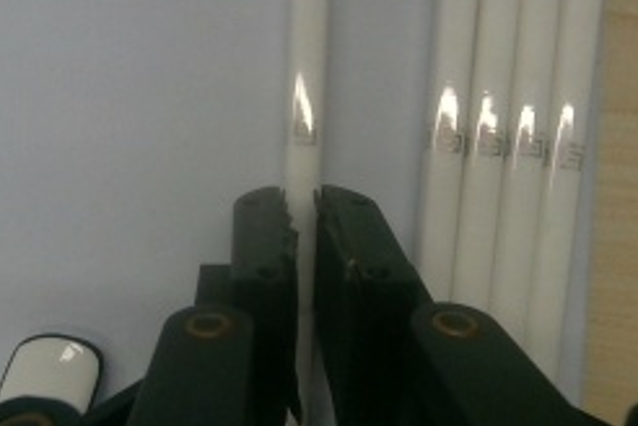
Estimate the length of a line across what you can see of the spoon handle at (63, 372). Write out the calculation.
Physical size ≈ 1.8 cm
Edges: (10, 366), (100, 377)
Apparent size = √((100 - 10)² + (377 - 366)²) = 91 px
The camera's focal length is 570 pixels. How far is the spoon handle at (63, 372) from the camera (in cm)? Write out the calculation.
Depth = focal length · physical size / apparent size = 570 · 1.8 / 91 = 11.3 cm
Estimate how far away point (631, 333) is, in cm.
12.9
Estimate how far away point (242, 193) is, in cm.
11.5
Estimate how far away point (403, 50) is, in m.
0.116
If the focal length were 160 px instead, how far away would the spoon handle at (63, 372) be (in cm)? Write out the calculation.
Depth = focal length · physical size / apparent size = 160 · 1.8 / 91 = 3.2 cm
